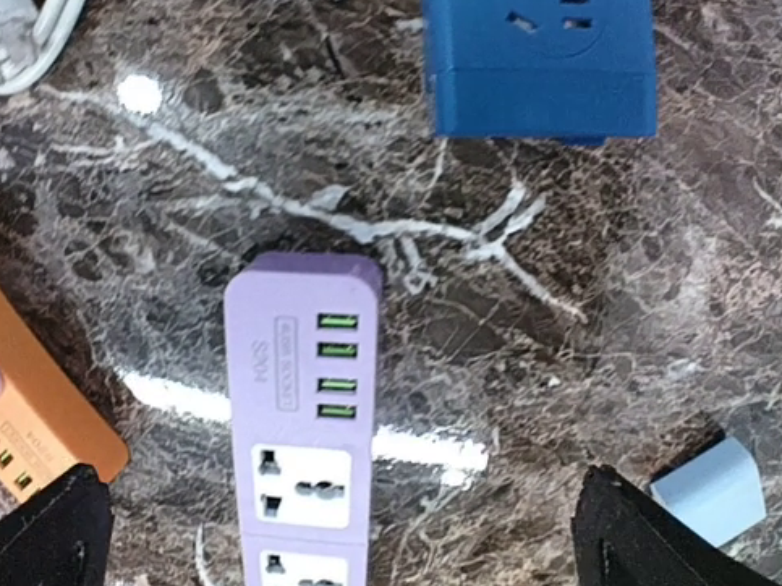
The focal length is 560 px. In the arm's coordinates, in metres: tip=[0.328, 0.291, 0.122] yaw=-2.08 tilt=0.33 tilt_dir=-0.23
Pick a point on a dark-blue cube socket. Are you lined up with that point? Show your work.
Dark-blue cube socket: at (536, 21)
Spot straight below the gripper: (368, 359)
Error right in the picture ≈ 0.044 m
Error up in the picture ≈ 0.096 m
Picture right, in the arm's axes = (cos(yaw), sin(yaw)) = (cos(-2.08), sin(-2.08)) = (-0.487, -0.873)
Picture up, in the arm's axes = (-sin(yaw), cos(yaw)) = (0.873, -0.487)
Move = error right * picture right + error up * picture up = 0.044 * (-0.487, -0.873) + 0.096 * (0.873, -0.487) = (0.062, -0.085) m
Target = tip + move = (0.328, 0.291) + (0.062, -0.085) = (0.390, 0.206) m
Length of the move = sqrt(0.062^2 + (-0.085)^2) = 0.105 m
Lined up (within 0.02 m)? 0.105 >= 0.02, so no
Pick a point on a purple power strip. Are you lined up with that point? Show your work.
Purple power strip: at (301, 434)
Spot straight below the gripper: (368, 359)
Error right in the picture ≈ -0.022 m
Error up in the picture ≈ -0.028 m
Picture right, in the arm's axes = (cos(yaw), sin(yaw)) = (cos(-2.08), sin(-2.08)) = (-0.487, -0.873)
Picture up, in the arm's axes = (-sin(yaw), cos(yaw)) = (0.873, -0.487)
Move = error right * picture right + error up * picture up = -0.022 * (-0.487, -0.873) + (-0.028) * (0.873, -0.487) = (-0.014, 0.033) m
Target = tip + move = (0.328, 0.291) + (-0.014, 0.033) = (0.314, 0.324) m
Length of the move = sqrt((-0.014)^2 + 0.033^2) = 0.036 m
Lined up (within 0.02 m)? 0.036 >= 0.02, so no
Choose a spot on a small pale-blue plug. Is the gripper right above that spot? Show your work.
Small pale-blue plug: at (709, 491)
Spot straight below the gripper: (368, 359)
Error right in the picture ≈ 0.138 m
Error up in the picture ≈ -0.065 m
Picture right, in the arm's axes = (cos(yaw), sin(yaw)) = (cos(-2.08), sin(-2.08)) = (-0.487, -0.873)
Picture up, in the arm's axes = (-sin(yaw), cos(yaw)) = (0.873, -0.487)
Move = error right * picture right + error up * picture up = 0.138 * (-0.487, -0.873) + (-0.065) * (0.873, -0.487) = (-0.124, -0.089) m
Target = tip + move = (0.328, 0.291) + (-0.124, -0.089) = (0.204, 0.202) m
Length of the move = sqrt((-0.124)^2 + (-0.089)^2) = 0.153 m
Lined up (within 0.02 m)? 0.153 >= 0.02, so no
